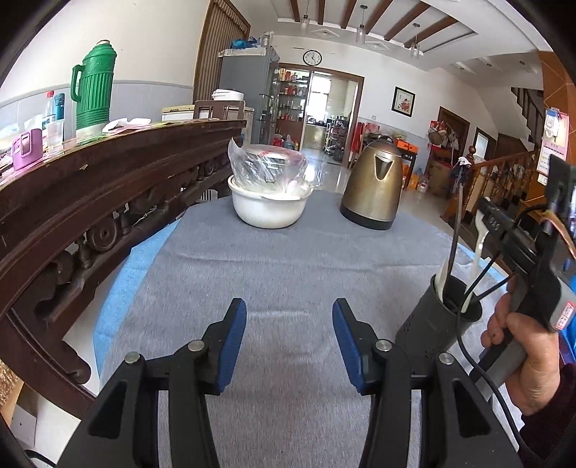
the spot at (432, 186) depth estimate	389.6 cm
depth order the spot at (169, 98) vs the spot at (138, 275) - farther	the spot at (169, 98)
the spot at (362, 212) depth	51.5 cm
far object the spot at (300, 298) vs the spot at (399, 238)	the spot at (399, 238)
